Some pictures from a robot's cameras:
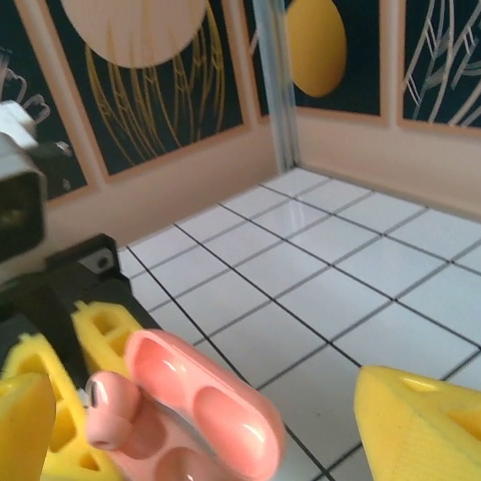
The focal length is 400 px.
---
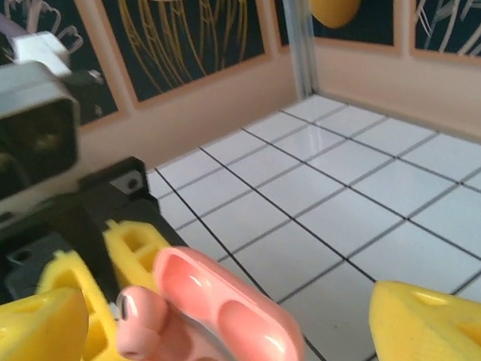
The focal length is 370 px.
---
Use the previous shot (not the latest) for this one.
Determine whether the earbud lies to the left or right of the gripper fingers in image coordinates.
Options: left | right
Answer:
left
